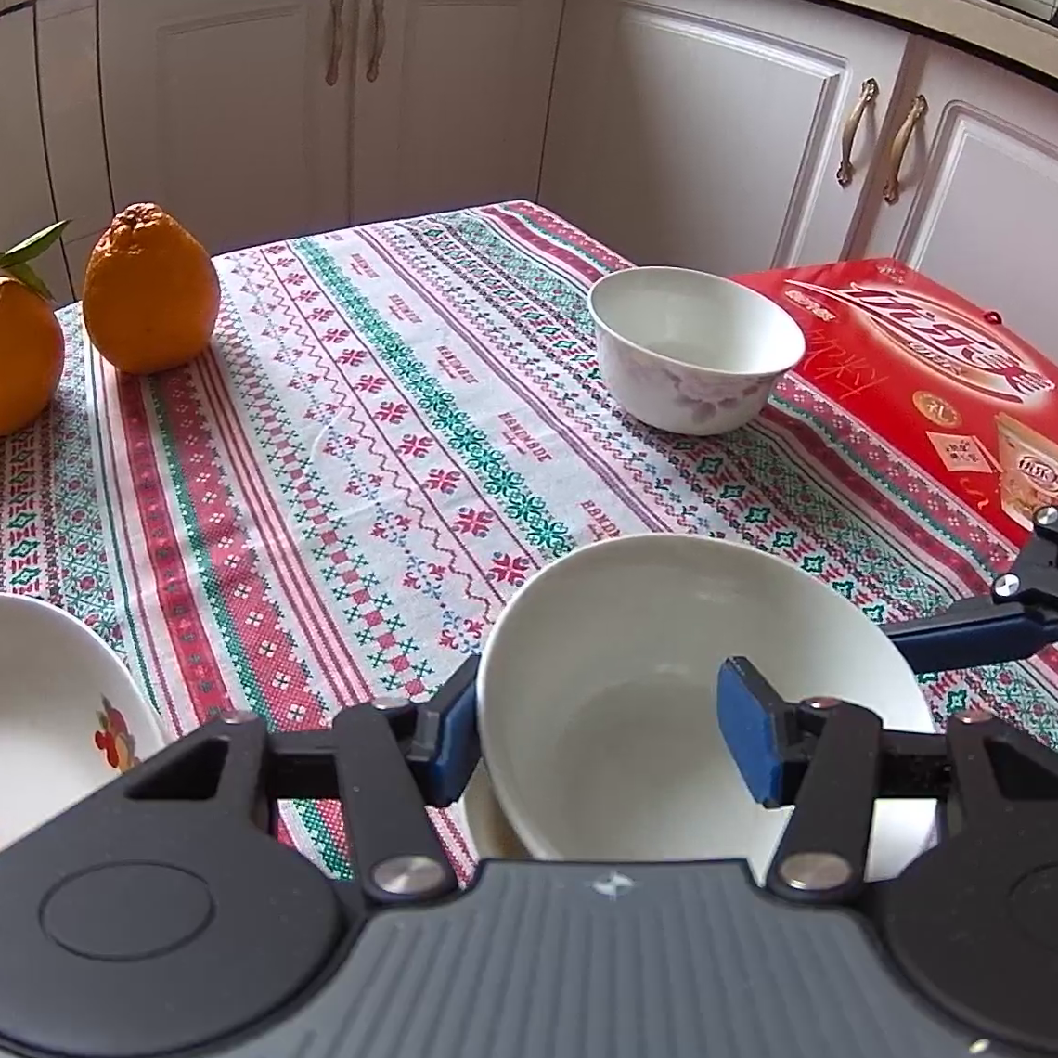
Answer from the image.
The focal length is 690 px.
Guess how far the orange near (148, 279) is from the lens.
Approximately 27.7 cm.

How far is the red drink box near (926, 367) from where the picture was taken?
48.9 cm or so.

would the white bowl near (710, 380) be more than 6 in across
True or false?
False

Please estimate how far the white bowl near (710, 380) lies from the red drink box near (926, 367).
My estimate is 27.9 cm.

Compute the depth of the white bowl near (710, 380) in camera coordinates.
It's about 30.1 cm away.

